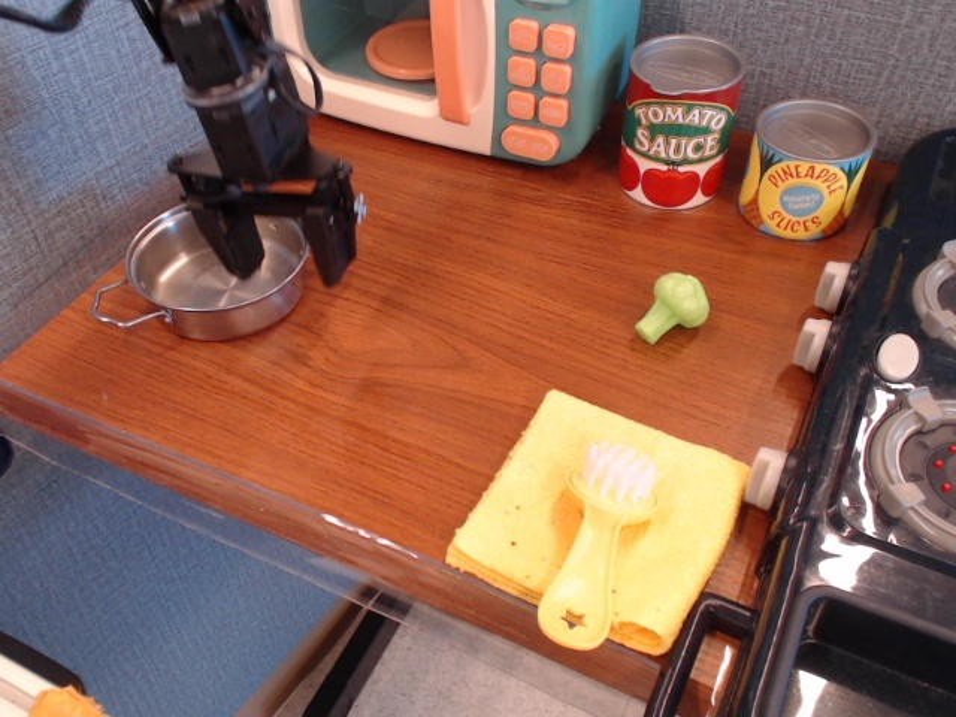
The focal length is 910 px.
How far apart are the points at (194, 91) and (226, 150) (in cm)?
3.2
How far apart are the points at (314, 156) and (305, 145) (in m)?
0.013
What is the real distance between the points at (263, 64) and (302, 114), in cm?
3.9
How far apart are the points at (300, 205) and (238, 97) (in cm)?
6.3
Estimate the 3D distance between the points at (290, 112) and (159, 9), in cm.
7.3
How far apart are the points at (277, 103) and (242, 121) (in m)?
0.025
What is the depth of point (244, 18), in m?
0.390
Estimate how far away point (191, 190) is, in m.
0.469
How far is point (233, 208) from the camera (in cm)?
46.4
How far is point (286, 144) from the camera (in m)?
0.442
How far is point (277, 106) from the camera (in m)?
0.432
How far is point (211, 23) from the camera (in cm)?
38.6
